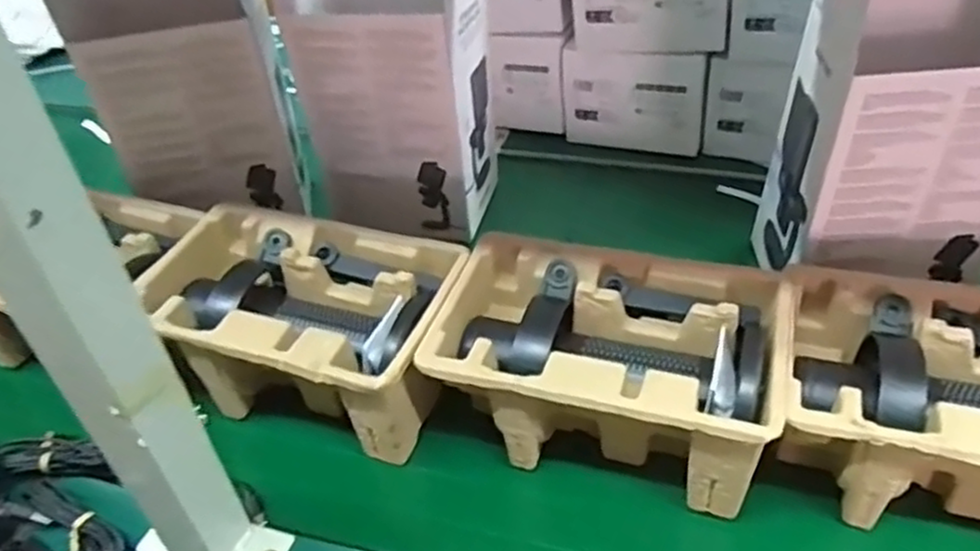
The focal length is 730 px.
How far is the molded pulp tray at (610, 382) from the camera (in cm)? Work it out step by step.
Edges: (422, 341), (783, 427)
Actual size ≈ 26.0 cm
Size in the image = √((783 − 422)² + (427 − 341)²) = 371 px
Distance = focal length × actual size ÷ size in the image = 730 × 26.0 ÷ 371 = 51.2 cm
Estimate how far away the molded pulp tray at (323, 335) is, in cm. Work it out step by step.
Edges: (135, 281), (421, 340)
Actual size ≈ 22.2 cm
Size in the image = √((421 − 135)² + (340 − 281)²) = 292 px
Distance = focal length × actual size ÷ size in the image = 730 × 22.2 ÷ 292 = 55.5 cm
